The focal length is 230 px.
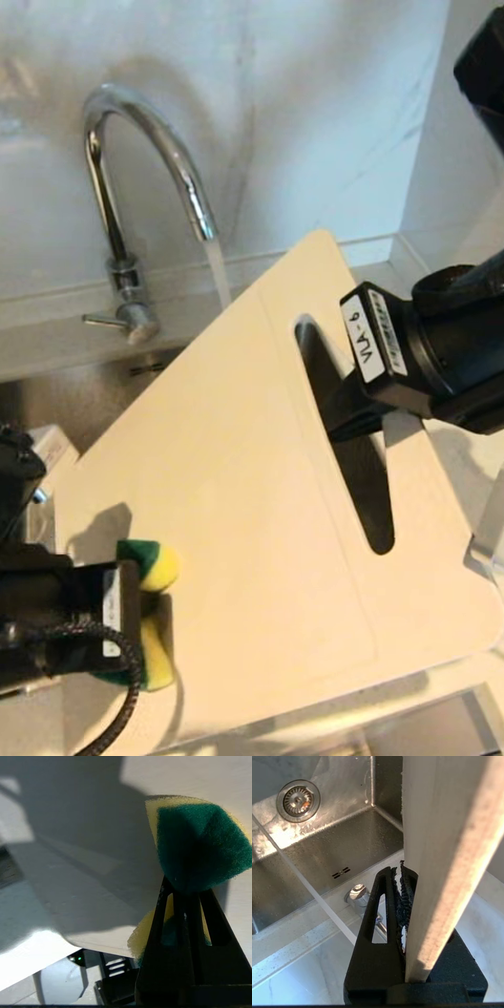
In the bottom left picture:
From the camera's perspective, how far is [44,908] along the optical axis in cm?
26.1

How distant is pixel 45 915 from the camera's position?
263mm

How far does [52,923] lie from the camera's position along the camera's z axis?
0.268 m

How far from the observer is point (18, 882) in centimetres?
24.7
